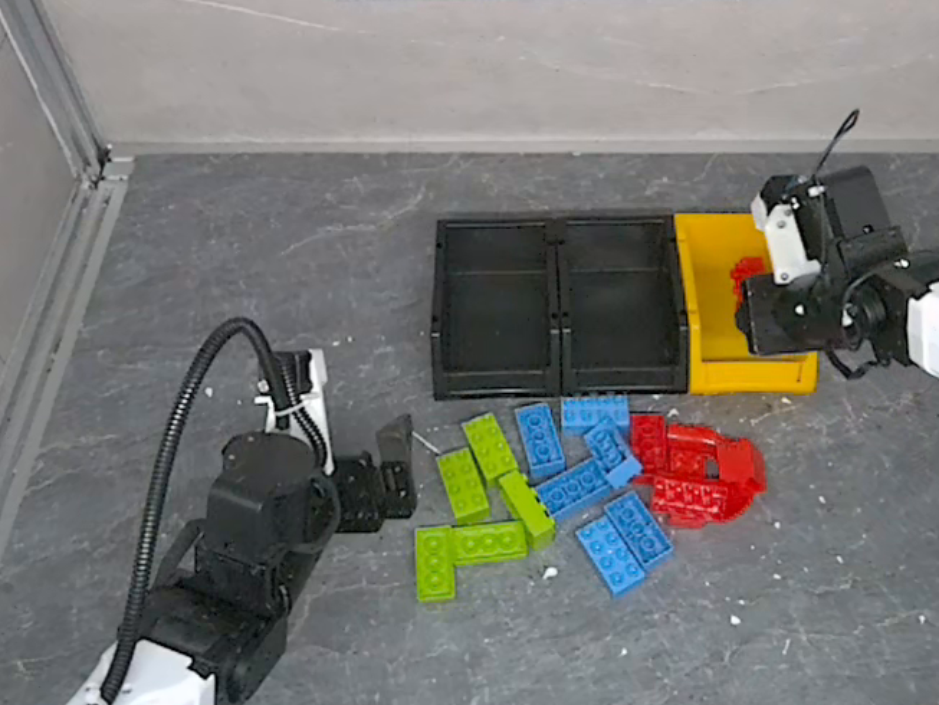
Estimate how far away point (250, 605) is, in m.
0.650
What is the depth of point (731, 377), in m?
0.989
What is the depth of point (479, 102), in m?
1.216
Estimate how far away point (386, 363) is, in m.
1.051
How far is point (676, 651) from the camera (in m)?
0.866
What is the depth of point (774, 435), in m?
0.997
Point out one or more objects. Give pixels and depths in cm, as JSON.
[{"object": "green lego brick", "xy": [491, 449], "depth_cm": 96.3}]
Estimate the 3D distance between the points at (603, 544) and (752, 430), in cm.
19.3
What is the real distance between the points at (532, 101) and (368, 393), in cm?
39.9
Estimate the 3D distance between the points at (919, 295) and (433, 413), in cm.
50.2
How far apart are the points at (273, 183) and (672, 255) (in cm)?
47.4
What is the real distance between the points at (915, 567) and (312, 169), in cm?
76.4
